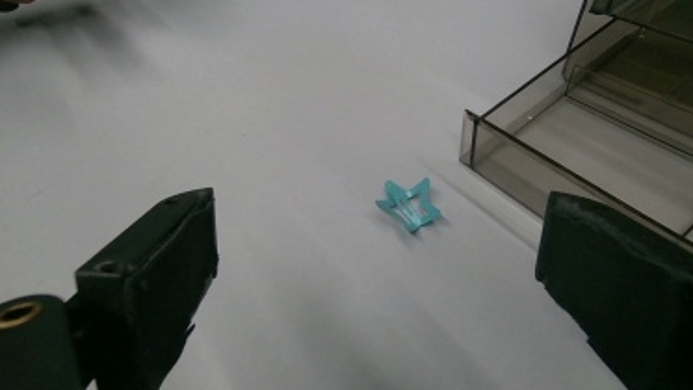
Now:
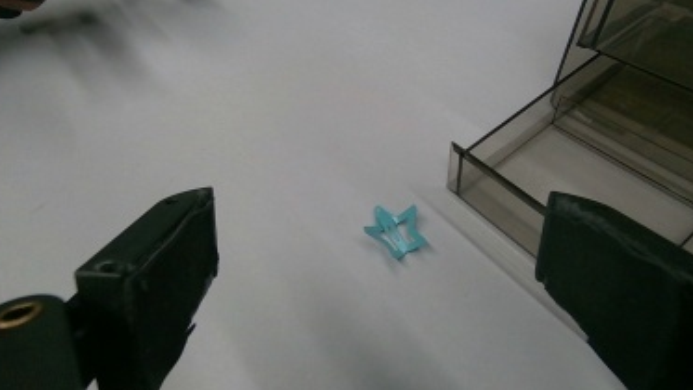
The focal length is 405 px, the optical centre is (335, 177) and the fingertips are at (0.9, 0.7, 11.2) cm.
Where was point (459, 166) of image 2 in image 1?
[473, 137]
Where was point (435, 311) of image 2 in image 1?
[453, 283]
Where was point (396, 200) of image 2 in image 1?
[407, 174]
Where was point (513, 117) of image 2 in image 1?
[524, 87]
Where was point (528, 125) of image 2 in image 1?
[540, 97]
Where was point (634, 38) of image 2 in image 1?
[649, 4]
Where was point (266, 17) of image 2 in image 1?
[265, 4]
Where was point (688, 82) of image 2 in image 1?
out of view
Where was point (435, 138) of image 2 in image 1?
[445, 112]
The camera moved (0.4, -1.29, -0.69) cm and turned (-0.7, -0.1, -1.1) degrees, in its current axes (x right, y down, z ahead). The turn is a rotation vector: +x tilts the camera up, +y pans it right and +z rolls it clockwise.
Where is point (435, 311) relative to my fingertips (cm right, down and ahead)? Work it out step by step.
In image 1: (453, 283)
Lens distortion: small
With the camera's turn undone = (453, 283) rotated by (0.7, 0.1, 1.1) degrees = (451, 280)
Parallax in y = 280 - 311 = -31 px
Pixels from centre = 280 - 177 = 103 px
Depth = (focal length × move down - pixels from centre × move ahead) / parallax = (405 × (-1.29) - 103 × (-0.69)) / (-31) = (-522.45 - (-71.07)) / (-31) = -451.38 / (-31) = 14.6 cm
Right of the camera = (x - centre x) × depth / focal length = (435 - 335) × 14.6 / 405 = 3.6 cm
Down from the camera = (y - centre y) × depth / focal length = (311 - 177) × 14.6 / 405 = 4.8 cm
From the fingertips = (right, down, depth) - fingertips = (3.6, 4.8, 14.6) - (0.9, 0.7, 11.2) = (2.7, 4.1, 3.4) cm
Would closing now pinch that exact spot? no
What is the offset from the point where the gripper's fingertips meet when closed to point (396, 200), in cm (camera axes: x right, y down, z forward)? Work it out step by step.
In image 1: (407, 174)
Lens distortion: small
With the camera's turn undone = (407, 174) rotated by (0.7, 0.1, 1.1) degrees = (408, 170)
Parallax in y = 170 - 200 = -30 px
Pixels from centre = 170 - 177 = -7 px
Depth = (focal length × move down - pixels from centre × move ahead) / parallax = (405 × (-1.29) - (-7) × (-0.69)) / (-30) = (-522.45 - 4.83) / (-30) = -527.28 / (-30) = 17.6 cm
Right of the camera = (x - centre x) × depth / focal length = (396 - 335) × 17.6 / 405 = 2.7 cm
Down from the camera = (y - centre y) × depth / focal length = (200 - 177) × 17.6 / 405 = 1.0 cm
From the fingertips = (right, down, depth) - fingertips = (2.7, 1.0, 17.6) - (0.9, 0.7, 11.2) = (1.8, 0.3, 6.4) cm
Would closing now pinch that exact spot? no
